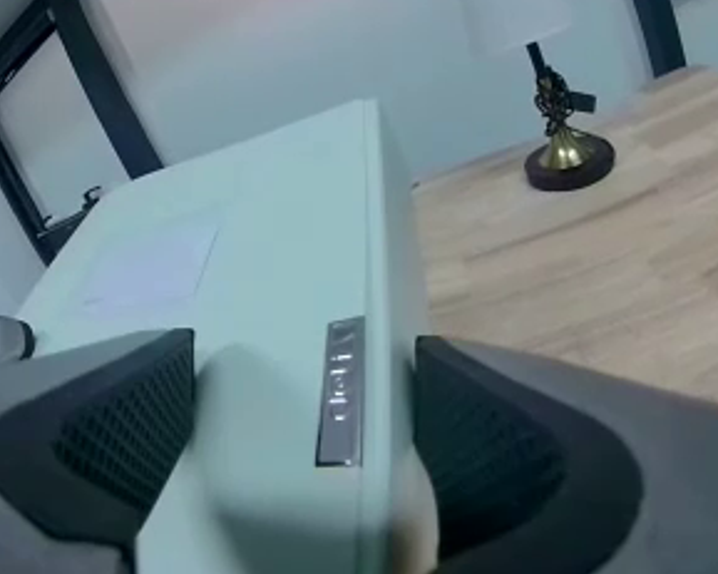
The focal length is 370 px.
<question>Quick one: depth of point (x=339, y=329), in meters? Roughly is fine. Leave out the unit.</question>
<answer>0.11</answer>
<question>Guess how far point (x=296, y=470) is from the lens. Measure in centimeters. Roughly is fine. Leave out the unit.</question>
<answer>9</answer>
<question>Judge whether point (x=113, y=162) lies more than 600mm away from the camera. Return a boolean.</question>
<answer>True</answer>
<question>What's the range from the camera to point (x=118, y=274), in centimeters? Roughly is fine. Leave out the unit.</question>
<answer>14</answer>
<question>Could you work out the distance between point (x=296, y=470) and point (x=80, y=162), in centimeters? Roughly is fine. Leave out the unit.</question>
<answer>166</answer>
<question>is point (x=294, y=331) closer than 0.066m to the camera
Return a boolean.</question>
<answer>False</answer>
